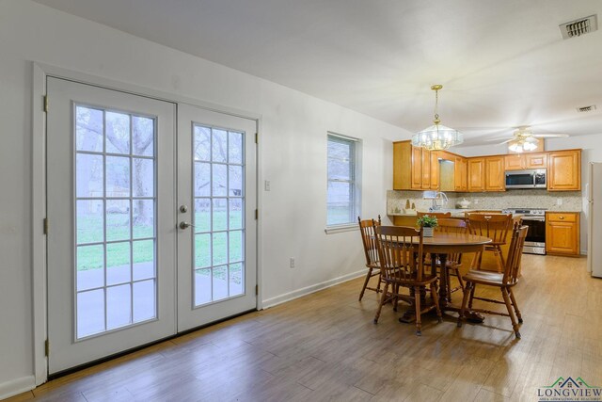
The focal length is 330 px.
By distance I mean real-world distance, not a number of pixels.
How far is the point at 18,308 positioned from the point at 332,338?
223 cm

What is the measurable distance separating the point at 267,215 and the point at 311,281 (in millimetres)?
1152

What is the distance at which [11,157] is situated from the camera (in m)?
2.07

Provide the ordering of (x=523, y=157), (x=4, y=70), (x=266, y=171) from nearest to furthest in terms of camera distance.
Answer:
(x=4, y=70), (x=266, y=171), (x=523, y=157)

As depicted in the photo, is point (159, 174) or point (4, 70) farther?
point (159, 174)

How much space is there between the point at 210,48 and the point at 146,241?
172cm

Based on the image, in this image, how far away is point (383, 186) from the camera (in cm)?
557

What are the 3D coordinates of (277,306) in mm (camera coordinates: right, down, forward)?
(-255, 1164, 3656)

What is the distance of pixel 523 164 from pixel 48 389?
8.42 meters

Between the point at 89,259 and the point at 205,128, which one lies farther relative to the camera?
the point at 205,128

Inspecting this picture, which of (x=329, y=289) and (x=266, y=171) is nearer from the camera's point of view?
(x=266, y=171)

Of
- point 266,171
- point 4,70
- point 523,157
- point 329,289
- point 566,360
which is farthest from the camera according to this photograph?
point 523,157

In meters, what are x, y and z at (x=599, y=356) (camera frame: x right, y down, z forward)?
(2.20, 1.15, 2.44)

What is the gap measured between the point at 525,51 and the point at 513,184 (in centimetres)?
529

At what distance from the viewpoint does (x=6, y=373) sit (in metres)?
2.04

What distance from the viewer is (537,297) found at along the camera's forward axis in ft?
12.7

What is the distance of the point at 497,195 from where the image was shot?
309 inches

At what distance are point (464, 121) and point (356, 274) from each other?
3.07 meters

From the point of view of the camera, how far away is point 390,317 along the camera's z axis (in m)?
3.28

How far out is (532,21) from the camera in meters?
2.36

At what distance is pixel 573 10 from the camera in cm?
223

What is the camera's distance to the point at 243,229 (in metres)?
3.40

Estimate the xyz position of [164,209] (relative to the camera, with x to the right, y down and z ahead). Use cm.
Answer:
(-115, 7, 278)
